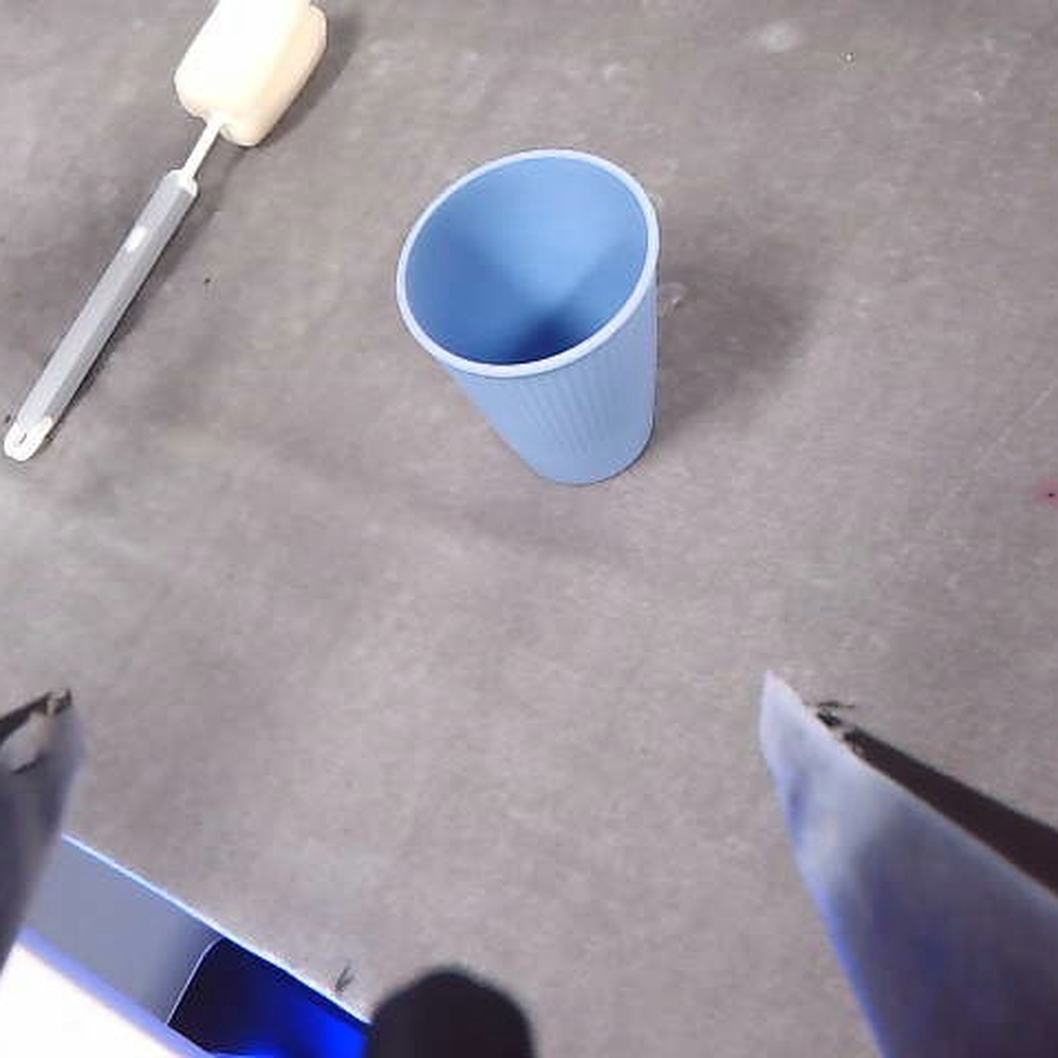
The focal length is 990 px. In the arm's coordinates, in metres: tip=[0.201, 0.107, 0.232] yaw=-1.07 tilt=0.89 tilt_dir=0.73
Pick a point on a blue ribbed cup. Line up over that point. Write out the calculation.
Blue ribbed cup: pixel (525, 285)
Spot straight below the gripper: (608, 919)
Offset right in the picture ≈ -0.006 m
Offset up in the picture ≈ 0.205 m
Picture right, in the arm's axes = (cos(yaw), sin(yaw)) = (cos(-1.07), sin(-1.07)) = (0.480, -0.877)
Picture up, in the arm's axes = (-sin(yaw), cos(yaw)) = (0.877, 0.480)
Move = offset right * picture right + offset up * picture up = -0.006 * (0.480, -0.877) + 0.205 * (0.877, 0.480) = (0.177, 0.104) m
Goal = tip + move = (0.201, 0.107) + (0.177, 0.104) = (0.378, 0.211) m
Length of the move = sqrt(0.177^2 + 0.104^2) = 0.205 m
Lined up before the move (within 0.02 m)? 0.205 >= 0.02, so no
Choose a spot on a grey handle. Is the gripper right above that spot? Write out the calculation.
Grey handle: pixel (177, 192)
Spot straight below the gripper: (608, 919)
Offset right in the picture ≈ -0.187 m
Offset up in the picture ≈ 0.342 m
Picture right, in the arm's axes = (cos(yaw), sin(yaw)) = (cos(-1.07), sin(-1.07)) = (0.480, -0.877)
Picture up, in the arm's axes = (-sin(yaw), cos(yaw)) = (0.877, 0.480)
Move = offset right * picture right + offset up * picture up = -0.187 * (0.480, -0.877) + 0.342 * (0.877, 0.480) = (0.210, 0.328) m
Goal = tip + move = (0.201, 0.107) + (0.210, 0.328) = (0.411, 0.435) m
Length of the move = sqrt(0.210^2 + 0.328^2) = 0.389 m
Lined up (within 0.02 m)? 0.389 >= 0.02, so no
